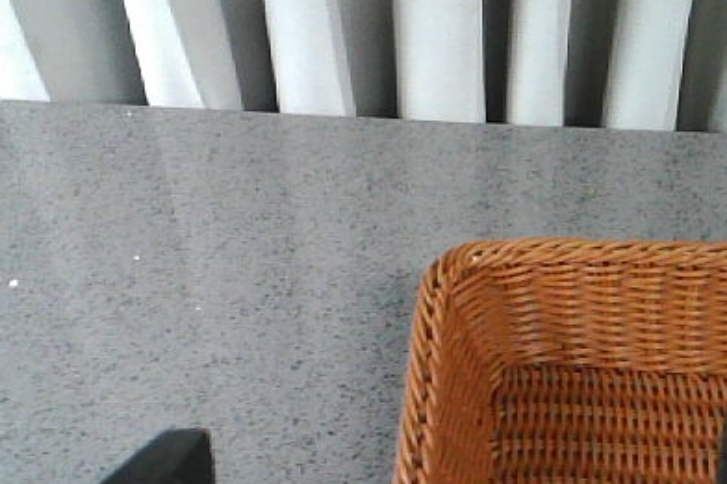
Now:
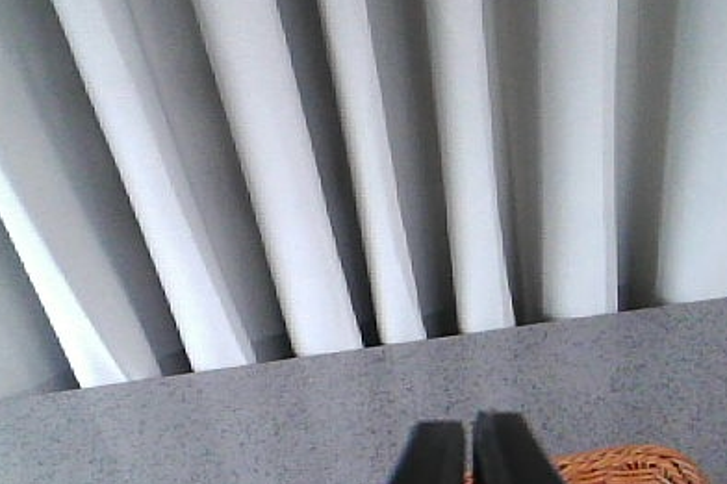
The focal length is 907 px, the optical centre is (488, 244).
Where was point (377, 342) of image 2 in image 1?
[502, 121]
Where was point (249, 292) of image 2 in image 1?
[363, 23]
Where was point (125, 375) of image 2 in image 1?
[203, 102]
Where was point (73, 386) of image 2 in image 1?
[141, 103]
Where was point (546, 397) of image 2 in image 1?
[709, 209]
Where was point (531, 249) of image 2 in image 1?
[719, 30]
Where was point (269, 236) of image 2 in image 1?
out of view
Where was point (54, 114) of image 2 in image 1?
out of view
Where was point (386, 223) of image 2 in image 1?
out of view
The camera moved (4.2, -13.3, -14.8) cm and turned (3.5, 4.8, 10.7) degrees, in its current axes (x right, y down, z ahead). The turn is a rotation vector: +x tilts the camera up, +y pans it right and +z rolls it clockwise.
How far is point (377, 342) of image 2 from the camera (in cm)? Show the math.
Same point in image 1: (502, 121)
Lens distortion: small
With the camera's turn undone = (502, 121) rotated by (-3.5, -4.8, -10.7) degrees = (409, 183)
Parallax in y = 183 - 342 = -159 px
Pixels from centre = 183 - 244 = -61 px
Depth = (focal length * move down - pixels from centre * move ahead) / parallax = (907 * (-13.3) - (-61) * (-14.8)) / (-159) = (-12063.1 - 902.8) / (-159) = -12965.9 / (-159) = 81.5 cm
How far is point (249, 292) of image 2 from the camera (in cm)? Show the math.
Same point in image 1: (363, 23)
Lens distortion: small
With the camera's turn undone = (363, 23) rotated by (-3.5, -4.8, -10.7) degrees = (253, 112)
Parallax in y = 112 - 292 = -180 px
Pixels from centre = 112 - 244 = -132 px
Depth = (focal length * move down - pixels from centre * move ahead) / parallax = (907 * (-13.3) - (-132) * (-14.8)) / (-180) = (-12063.1 - 1953.6) / (-180) = -14016.7 / (-180) = 77.9 cm
